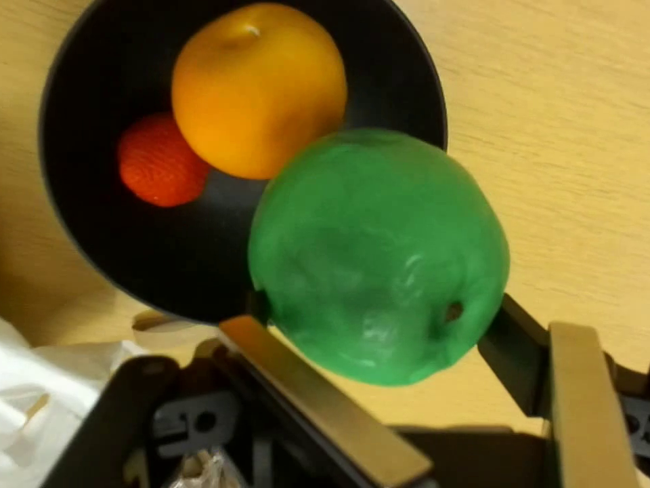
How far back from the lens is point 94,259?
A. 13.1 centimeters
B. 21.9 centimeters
B
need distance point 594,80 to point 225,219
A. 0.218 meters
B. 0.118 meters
A
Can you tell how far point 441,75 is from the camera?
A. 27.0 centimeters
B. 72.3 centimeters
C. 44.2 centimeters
A
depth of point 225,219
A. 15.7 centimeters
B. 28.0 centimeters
B
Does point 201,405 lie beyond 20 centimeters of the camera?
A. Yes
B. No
B
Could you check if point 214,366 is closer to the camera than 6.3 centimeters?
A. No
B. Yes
A
